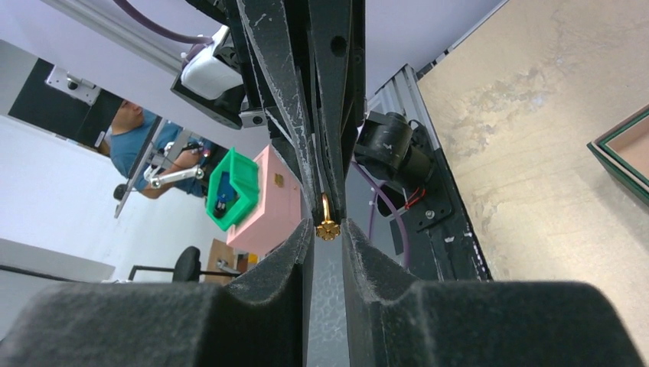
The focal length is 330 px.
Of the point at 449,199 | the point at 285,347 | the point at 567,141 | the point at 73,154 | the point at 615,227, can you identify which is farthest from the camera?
the point at 73,154

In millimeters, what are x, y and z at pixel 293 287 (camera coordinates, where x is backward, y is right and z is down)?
(-74, -8, 22)

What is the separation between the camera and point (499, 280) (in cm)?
40.0

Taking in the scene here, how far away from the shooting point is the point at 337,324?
22.85 inches

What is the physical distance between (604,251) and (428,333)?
403 mm

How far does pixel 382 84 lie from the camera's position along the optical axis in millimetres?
776

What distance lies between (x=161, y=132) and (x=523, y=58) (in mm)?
1233

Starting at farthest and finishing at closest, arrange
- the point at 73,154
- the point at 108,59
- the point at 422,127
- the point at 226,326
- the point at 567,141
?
the point at 73,154 > the point at 108,59 > the point at 422,127 > the point at 567,141 > the point at 226,326

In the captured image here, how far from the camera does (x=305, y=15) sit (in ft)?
0.502

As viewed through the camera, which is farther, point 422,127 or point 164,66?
point 164,66

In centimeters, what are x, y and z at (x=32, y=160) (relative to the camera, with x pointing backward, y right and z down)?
(-232.3, -211.0, -19.9)

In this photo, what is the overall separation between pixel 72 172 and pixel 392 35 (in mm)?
2701

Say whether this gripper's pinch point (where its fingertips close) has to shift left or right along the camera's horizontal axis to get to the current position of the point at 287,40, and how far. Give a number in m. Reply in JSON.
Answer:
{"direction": "left", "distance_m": 0.018}

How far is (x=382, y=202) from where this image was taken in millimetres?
605

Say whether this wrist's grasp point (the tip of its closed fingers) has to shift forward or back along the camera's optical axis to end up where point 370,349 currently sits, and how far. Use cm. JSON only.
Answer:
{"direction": "back", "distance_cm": 9.4}

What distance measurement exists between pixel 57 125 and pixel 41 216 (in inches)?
67.10

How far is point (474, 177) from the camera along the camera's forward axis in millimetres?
487

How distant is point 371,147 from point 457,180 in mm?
149

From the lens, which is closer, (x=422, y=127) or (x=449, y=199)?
(x=449, y=199)

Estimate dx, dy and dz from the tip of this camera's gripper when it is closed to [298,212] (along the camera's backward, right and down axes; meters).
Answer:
(-0.669, -0.078, 0.043)

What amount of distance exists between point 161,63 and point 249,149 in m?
0.320

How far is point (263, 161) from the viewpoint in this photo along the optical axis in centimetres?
85.9

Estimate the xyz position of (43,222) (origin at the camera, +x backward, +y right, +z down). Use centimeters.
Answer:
(-227.0, -198.7, 22.9)

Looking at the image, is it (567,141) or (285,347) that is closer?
(285,347)

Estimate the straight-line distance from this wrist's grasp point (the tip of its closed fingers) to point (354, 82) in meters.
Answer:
0.089

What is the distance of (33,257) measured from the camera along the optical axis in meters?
2.213

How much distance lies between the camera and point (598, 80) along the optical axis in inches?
15.71
